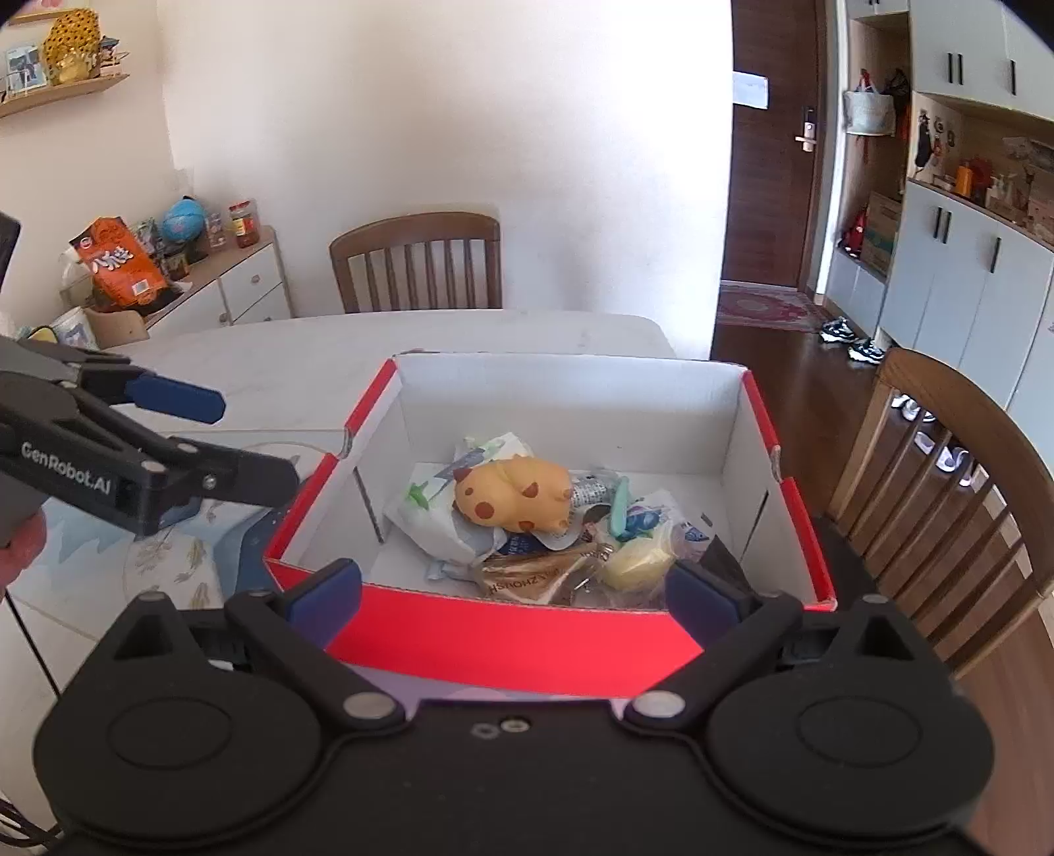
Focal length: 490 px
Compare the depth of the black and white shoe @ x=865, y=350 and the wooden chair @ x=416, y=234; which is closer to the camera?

the wooden chair

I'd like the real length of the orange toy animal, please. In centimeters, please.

7.1 centimeters

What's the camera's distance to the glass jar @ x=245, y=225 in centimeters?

114.7 centimeters

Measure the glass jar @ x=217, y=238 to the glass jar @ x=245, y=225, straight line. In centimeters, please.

14.9 centimeters

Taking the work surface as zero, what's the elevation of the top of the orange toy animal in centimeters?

8.1 centimeters

